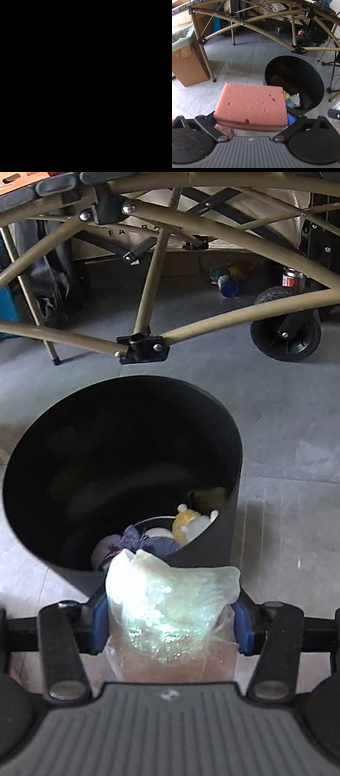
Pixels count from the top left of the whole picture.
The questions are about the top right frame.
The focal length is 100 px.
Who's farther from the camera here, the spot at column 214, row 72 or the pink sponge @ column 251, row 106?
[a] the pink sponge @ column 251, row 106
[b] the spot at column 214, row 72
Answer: [b] the spot at column 214, row 72
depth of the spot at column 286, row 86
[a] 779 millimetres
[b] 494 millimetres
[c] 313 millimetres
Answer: [b] 494 millimetres
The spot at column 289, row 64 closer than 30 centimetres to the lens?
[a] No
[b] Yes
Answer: [a] No
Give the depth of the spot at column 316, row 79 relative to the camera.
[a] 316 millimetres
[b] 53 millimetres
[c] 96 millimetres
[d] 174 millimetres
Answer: [a] 316 millimetres
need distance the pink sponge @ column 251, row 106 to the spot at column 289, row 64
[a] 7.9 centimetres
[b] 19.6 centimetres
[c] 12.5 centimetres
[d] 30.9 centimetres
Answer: [d] 30.9 centimetres
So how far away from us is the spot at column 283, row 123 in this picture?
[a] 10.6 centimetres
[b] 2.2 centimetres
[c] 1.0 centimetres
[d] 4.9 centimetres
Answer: [a] 10.6 centimetres
